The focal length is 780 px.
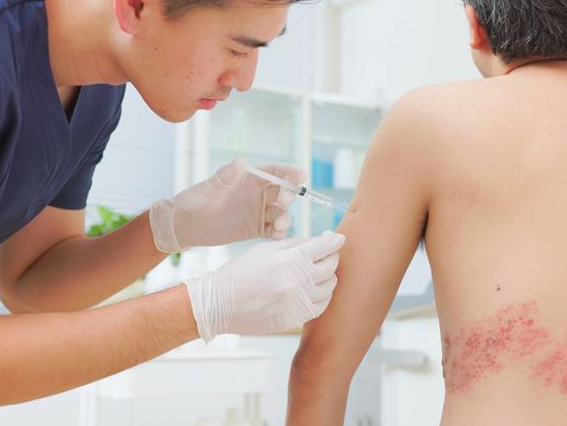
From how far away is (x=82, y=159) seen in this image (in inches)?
56.6

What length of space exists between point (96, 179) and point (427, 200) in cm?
263

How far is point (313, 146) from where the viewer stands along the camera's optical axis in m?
3.91

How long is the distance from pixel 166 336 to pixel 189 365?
1.16 metres

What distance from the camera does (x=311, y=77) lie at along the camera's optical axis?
4.45m

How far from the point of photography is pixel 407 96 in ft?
3.63

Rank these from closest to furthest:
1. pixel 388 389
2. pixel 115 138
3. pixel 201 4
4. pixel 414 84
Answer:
pixel 201 4 < pixel 388 389 < pixel 115 138 < pixel 414 84

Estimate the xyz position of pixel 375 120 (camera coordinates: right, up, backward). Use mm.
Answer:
(490, 493, -4139)

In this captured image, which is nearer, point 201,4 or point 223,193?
point 201,4

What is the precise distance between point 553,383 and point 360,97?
354cm

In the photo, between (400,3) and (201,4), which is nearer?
(201,4)

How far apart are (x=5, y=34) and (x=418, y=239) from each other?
0.65 m

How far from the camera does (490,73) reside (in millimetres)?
1193

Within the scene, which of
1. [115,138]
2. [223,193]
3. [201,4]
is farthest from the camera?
[115,138]

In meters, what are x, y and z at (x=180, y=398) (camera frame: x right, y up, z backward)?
(-0.38, -0.68, -2.84)

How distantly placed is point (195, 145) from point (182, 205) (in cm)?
193

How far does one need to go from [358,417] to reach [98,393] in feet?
3.51

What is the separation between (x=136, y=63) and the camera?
114 centimetres

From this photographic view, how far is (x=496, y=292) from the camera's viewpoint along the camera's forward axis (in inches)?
38.6

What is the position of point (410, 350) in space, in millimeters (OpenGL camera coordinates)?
(335, -361, -2048)

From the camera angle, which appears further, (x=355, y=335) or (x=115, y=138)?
(x=115, y=138)

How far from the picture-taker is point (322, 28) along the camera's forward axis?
4545 millimetres

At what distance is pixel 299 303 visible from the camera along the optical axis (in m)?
1.15
